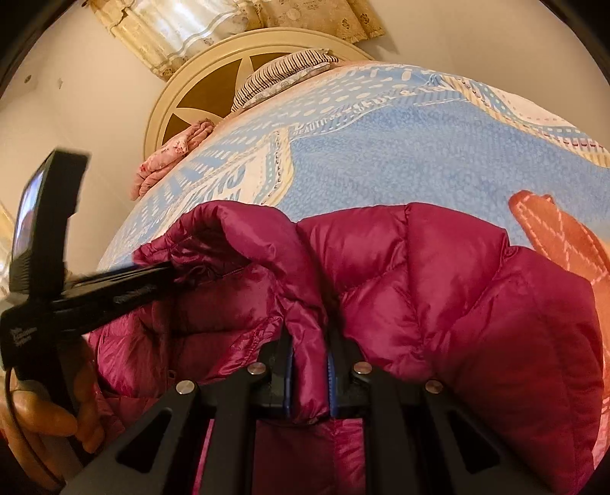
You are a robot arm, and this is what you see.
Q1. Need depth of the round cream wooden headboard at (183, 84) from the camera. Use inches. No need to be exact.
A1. approximately 38 inches

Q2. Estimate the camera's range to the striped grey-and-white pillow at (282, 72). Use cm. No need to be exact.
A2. approximately 83 centimetres

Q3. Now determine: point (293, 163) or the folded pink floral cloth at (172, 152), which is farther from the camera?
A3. the folded pink floral cloth at (172, 152)

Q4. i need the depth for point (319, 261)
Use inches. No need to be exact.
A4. approximately 4 inches

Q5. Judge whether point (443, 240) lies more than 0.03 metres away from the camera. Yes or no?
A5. yes

